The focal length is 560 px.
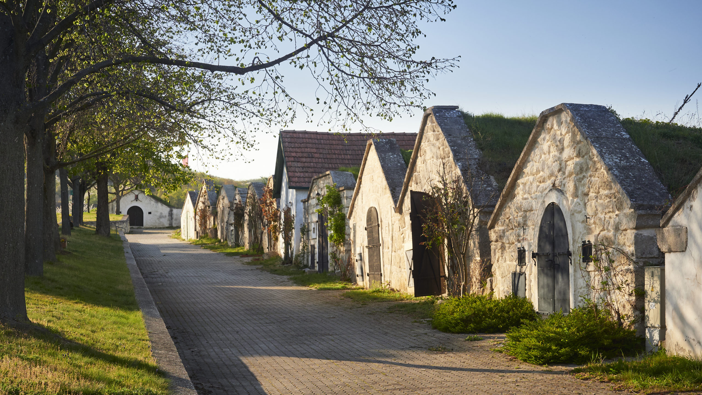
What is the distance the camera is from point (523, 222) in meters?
9.45

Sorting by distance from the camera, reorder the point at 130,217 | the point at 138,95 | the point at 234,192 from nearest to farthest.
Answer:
the point at 138,95 → the point at 234,192 → the point at 130,217

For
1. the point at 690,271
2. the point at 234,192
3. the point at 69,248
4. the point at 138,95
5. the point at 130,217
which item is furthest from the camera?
the point at 130,217

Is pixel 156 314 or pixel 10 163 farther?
pixel 156 314

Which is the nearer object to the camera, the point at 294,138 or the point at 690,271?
the point at 690,271

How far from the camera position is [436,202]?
1153cm

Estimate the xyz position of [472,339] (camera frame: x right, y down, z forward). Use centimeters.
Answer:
(186, 217, 850)

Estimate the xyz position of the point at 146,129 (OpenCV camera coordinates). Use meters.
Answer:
(-5.08, -1.70, 13.77)

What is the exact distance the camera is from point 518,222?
9.57m

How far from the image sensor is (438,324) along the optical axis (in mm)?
9422

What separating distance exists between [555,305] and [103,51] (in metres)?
8.53

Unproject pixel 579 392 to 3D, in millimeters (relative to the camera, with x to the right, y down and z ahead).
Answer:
(2278, 1944, 5531)

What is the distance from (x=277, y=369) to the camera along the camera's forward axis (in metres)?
6.96

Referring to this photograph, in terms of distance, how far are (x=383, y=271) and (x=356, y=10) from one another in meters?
8.01

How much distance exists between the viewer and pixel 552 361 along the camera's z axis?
6.85 meters

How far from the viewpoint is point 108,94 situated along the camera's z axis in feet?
32.1

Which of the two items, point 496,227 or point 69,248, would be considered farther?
point 69,248

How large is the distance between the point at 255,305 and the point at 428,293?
4.05 meters

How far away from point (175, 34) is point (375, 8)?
4.77 meters

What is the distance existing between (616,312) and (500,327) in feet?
6.90

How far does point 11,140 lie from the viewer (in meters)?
7.02

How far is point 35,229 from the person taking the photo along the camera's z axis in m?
12.5

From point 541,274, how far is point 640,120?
448cm
